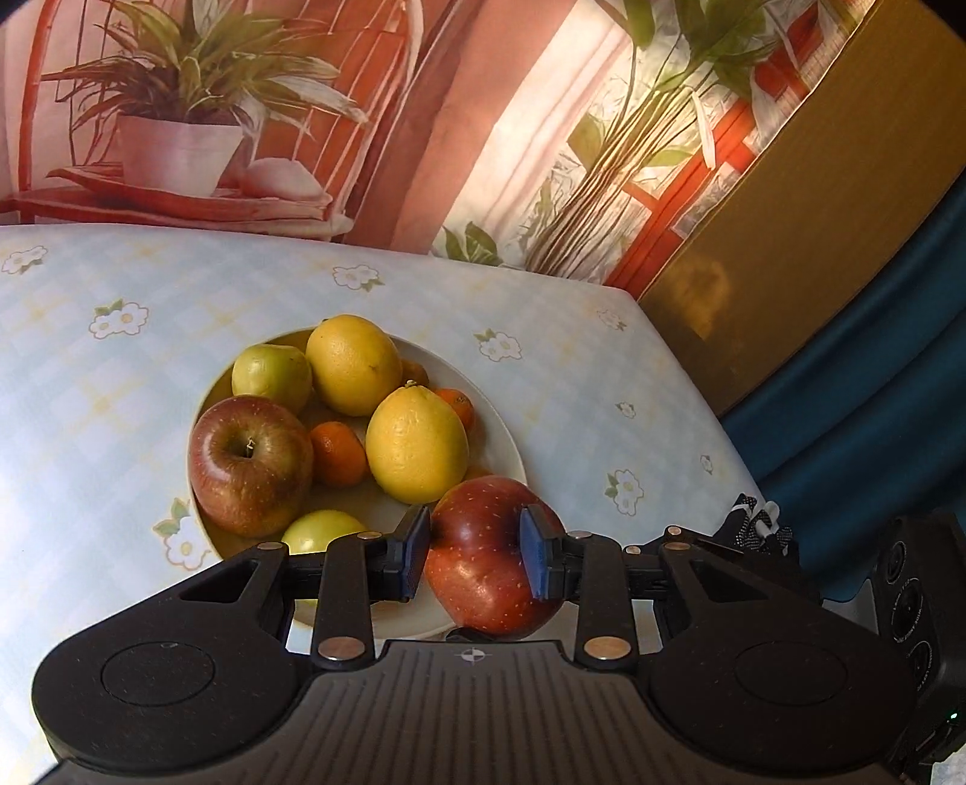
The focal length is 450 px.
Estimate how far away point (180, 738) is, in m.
0.036
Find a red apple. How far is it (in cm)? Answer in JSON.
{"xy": [249, 451], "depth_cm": 16.6}
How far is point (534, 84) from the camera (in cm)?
35.6
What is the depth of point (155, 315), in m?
0.232
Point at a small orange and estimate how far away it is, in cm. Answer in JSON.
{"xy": [340, 464], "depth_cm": 20.5}
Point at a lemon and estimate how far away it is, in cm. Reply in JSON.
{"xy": [417, 451], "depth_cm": 20.6}
